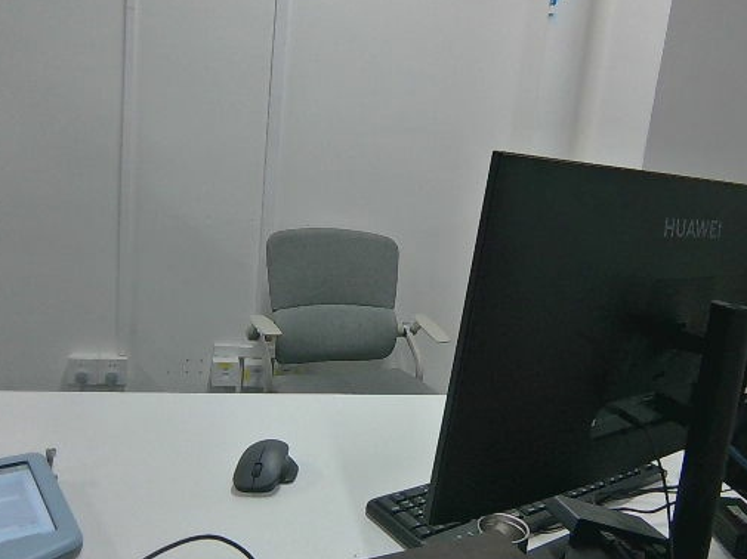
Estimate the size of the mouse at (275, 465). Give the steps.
Real size ≈ 7.7 cm
Edges: (237, 465), (298, 465)
Apparent size = 298 - 237 = 61 px
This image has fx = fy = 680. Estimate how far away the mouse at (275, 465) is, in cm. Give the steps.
Depth = focal length * real size / apparent size = 680 * 7.7 / 61 = 85.8 cm
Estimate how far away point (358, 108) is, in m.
2.275
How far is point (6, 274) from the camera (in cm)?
209.8
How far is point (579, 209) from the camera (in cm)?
56.2
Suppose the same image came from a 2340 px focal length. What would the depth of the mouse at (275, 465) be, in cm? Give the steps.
Depth = focal length * real size / apparent size = 2340 * 7.7 / 61 = 295.4 cm
